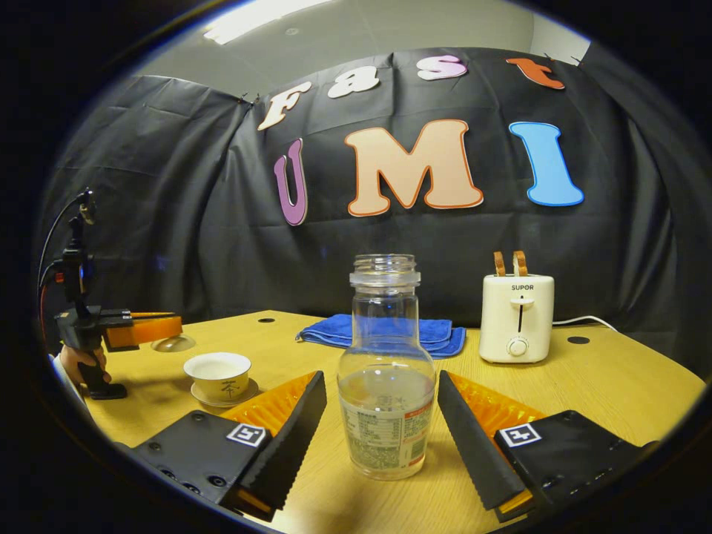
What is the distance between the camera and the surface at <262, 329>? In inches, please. 24.9
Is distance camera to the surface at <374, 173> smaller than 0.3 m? No.
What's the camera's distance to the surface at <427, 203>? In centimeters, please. 57.8
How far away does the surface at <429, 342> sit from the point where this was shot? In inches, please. 16.8
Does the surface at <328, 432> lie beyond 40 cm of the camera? No.
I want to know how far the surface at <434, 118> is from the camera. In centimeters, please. 55.0
